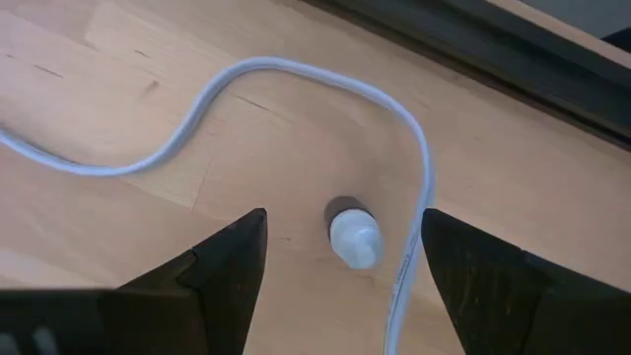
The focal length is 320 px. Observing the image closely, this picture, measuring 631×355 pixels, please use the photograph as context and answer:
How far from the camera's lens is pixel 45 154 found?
0.445 feet

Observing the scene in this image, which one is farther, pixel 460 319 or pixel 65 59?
pixel 65 59

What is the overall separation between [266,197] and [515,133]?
109mm

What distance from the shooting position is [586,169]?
138mm

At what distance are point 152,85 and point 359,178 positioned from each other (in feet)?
0.31

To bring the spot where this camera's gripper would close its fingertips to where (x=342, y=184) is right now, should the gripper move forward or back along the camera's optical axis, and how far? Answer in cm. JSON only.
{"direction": "forward", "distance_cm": 3.0}

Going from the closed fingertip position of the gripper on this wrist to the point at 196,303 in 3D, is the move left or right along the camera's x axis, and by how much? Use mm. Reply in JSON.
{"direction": "left", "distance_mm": 33}

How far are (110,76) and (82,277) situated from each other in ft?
0.29

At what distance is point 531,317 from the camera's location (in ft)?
0.20

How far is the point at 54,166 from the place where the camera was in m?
0.13

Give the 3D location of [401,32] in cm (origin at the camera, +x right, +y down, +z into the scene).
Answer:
(3.4, -5.8, 12.9)

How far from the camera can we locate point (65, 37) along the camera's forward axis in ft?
0.43

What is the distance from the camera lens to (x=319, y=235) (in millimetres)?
142

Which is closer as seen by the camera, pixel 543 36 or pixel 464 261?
pixel 464 261

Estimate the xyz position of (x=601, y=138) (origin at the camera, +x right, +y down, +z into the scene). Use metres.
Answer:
(0.120, -0.017, 0.136)

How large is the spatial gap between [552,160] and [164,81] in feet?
0.55

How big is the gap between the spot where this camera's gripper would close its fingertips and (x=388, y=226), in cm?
3.8

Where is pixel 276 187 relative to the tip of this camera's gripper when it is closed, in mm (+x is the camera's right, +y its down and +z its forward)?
(-28, -14, 30)

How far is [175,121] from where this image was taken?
0.445 ft

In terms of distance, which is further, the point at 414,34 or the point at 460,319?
the point at 414,34

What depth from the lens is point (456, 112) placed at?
0.447ft

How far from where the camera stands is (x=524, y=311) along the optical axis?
0.06 m

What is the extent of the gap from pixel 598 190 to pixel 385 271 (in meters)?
0.10

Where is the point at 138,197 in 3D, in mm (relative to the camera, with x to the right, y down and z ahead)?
(-77, 8, 139)

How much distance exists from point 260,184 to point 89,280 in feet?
0.29
